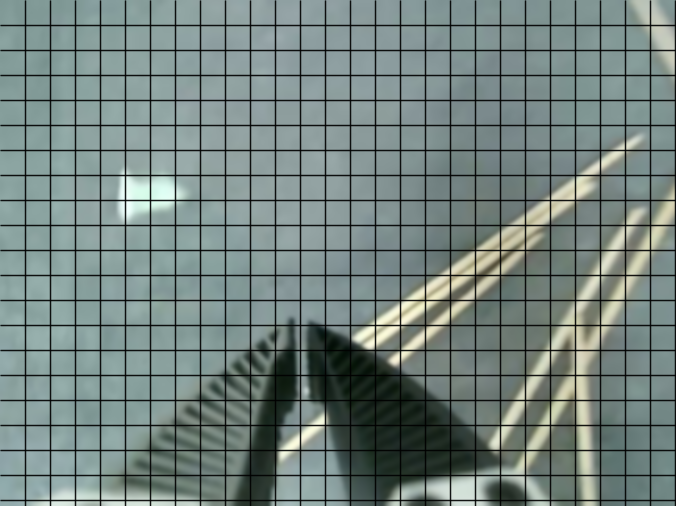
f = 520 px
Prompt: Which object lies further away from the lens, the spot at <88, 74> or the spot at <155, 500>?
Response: The spot at <88, 74>

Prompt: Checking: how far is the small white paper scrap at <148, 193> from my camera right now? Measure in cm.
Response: Roughly 24.8cm

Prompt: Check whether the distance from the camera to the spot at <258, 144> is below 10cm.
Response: Nope

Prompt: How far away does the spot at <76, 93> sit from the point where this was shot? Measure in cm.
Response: Roughly 24.4cm

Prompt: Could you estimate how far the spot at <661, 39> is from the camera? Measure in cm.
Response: Roughly 25.6cm

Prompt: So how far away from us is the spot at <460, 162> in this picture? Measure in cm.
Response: Roughly 25.3cm

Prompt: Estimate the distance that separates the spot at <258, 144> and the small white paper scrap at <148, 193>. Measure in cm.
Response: Roughly 5.8cm

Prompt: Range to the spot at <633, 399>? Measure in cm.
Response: Roughly 26.4cm

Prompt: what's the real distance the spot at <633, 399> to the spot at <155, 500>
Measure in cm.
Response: Roughly 26.1cm

